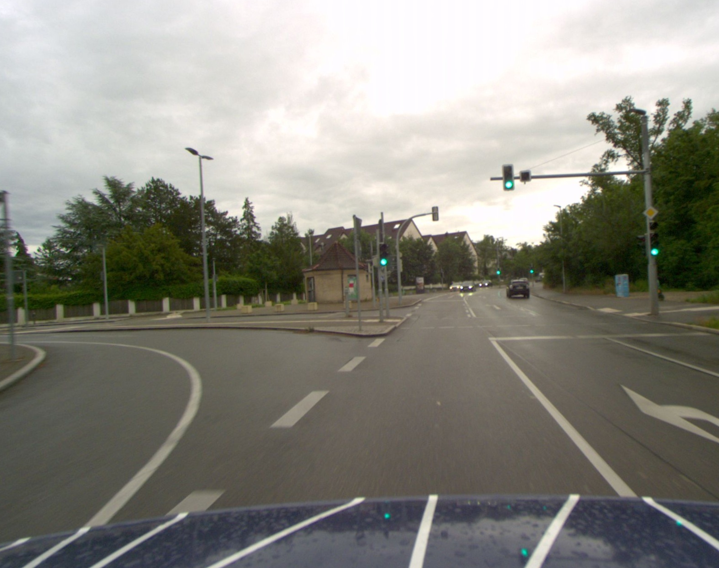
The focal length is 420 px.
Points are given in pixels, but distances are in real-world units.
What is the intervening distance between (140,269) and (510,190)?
1454 inches

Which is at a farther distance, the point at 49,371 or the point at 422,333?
the point at 422,333

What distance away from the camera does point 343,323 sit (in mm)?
17528

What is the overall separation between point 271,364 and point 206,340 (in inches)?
239

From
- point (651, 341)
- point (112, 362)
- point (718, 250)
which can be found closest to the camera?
point (651, 341)

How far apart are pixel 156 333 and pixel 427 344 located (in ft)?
41.7

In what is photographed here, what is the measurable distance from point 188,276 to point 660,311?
1662 inches

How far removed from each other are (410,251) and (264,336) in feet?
186

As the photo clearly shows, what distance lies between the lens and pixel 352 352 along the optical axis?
10624mm

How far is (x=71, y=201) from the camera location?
61988mm

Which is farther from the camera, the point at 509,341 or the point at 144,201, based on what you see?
the point at 144,201

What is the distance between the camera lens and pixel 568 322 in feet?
49.0

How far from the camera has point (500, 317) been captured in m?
17.7

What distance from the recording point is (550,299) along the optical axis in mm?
29411

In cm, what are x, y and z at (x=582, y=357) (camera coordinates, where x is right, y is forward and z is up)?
(475, 811, -157)

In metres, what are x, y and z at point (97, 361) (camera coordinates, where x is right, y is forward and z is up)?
(-6.17, 11.49, -1.89)

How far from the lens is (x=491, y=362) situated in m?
8.25

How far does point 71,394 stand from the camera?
315 inches

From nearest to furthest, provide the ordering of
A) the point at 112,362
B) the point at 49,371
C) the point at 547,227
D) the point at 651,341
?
the point at 651,341, the point at 49,371, the point at 112,362, the point at 547,227

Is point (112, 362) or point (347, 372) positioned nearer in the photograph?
point (347, 372)

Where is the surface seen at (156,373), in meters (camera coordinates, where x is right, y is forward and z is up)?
(-3.97, 9.35, -1.83)

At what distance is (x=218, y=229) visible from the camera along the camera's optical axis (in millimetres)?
59045

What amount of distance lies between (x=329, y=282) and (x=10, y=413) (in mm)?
25597
